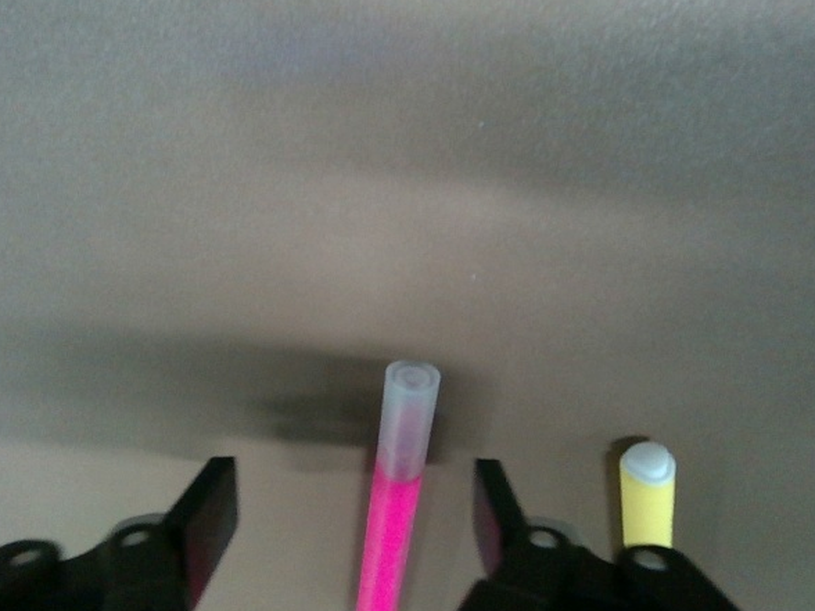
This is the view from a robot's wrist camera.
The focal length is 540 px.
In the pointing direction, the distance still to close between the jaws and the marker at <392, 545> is 1.3 centimeters.
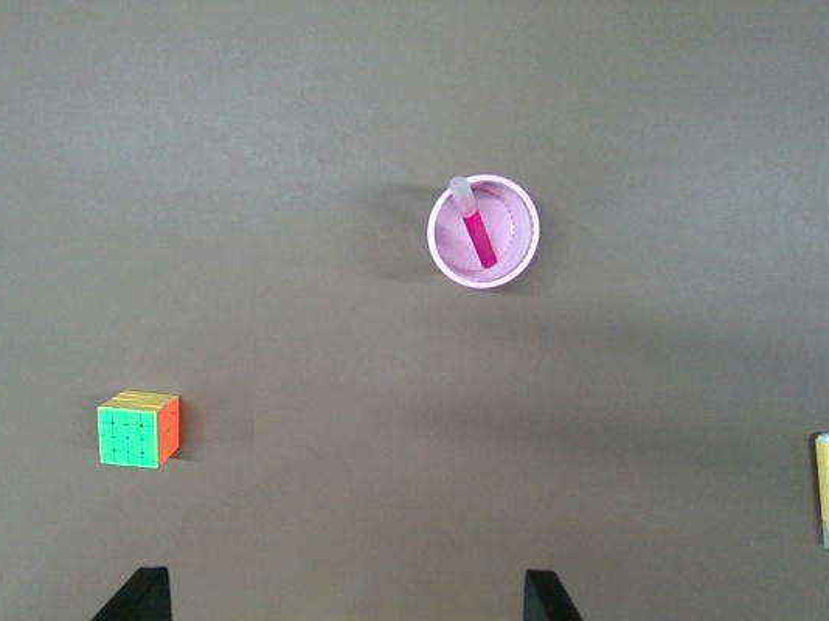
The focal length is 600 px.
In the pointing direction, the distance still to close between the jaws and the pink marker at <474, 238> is 37.4 centimeters.
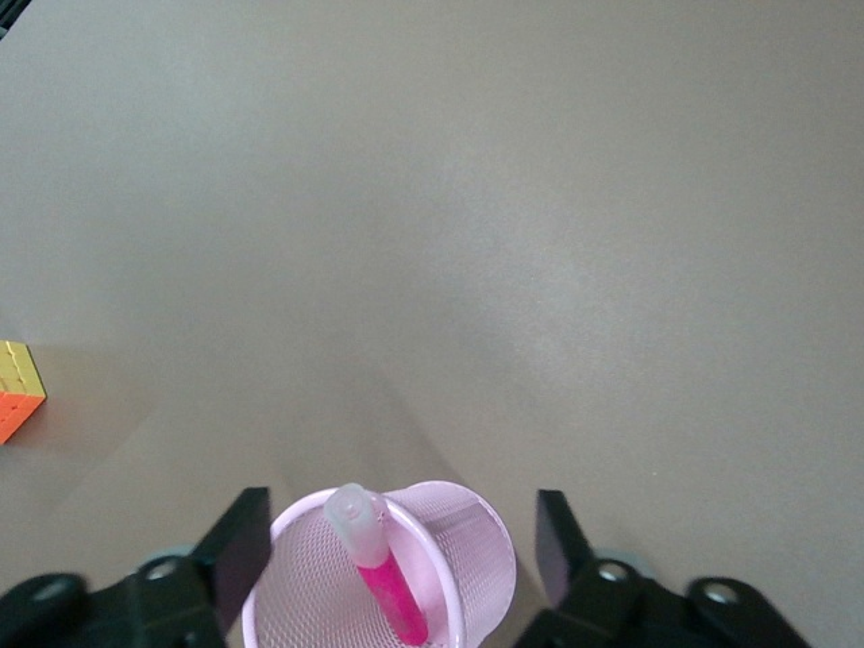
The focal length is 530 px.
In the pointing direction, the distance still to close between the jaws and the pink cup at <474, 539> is 5.5 centimeters.
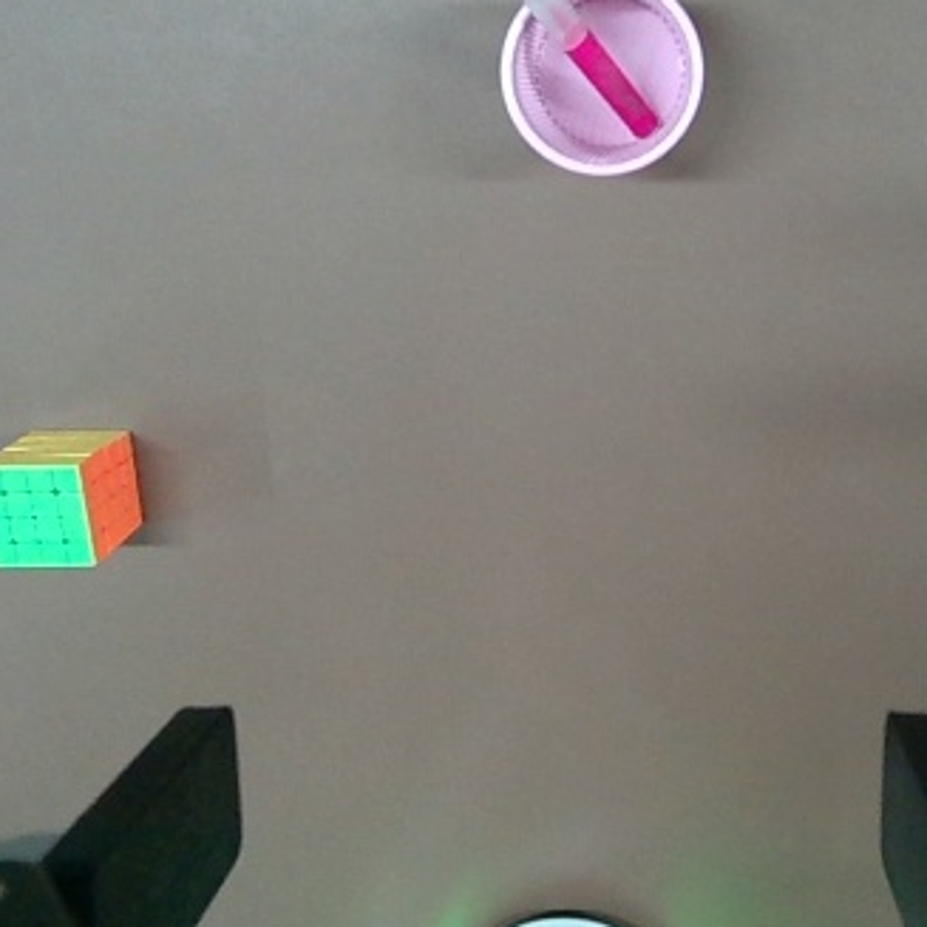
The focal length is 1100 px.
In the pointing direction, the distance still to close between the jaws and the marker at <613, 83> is 37.9 centimeters.
